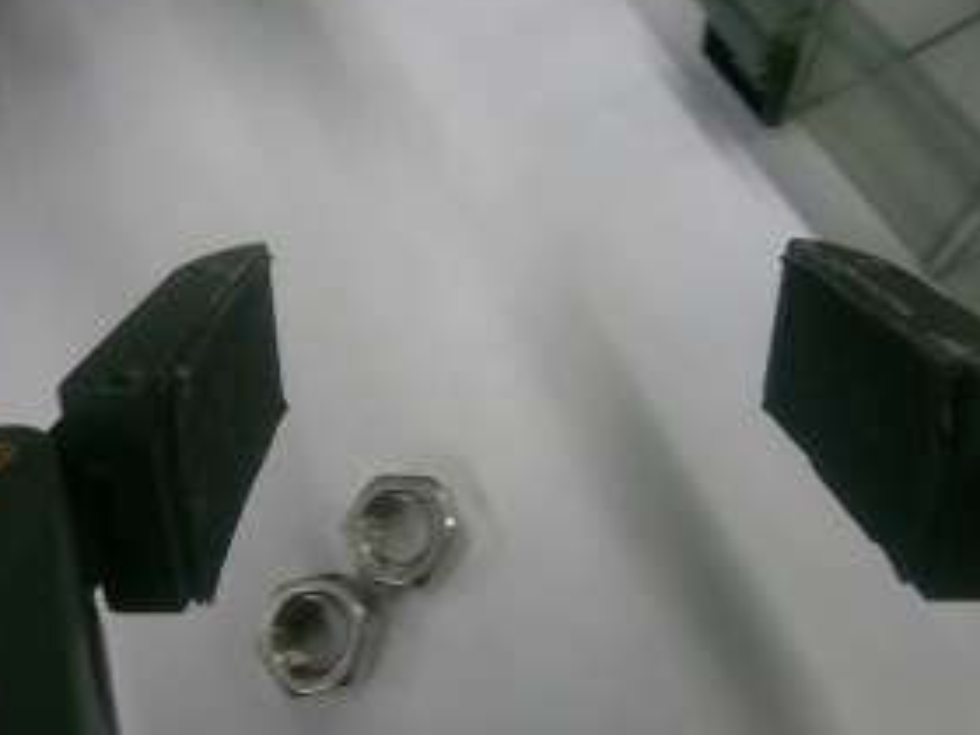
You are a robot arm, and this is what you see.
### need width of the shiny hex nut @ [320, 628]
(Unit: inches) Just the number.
0.9

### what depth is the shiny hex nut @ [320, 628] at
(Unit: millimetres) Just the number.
151

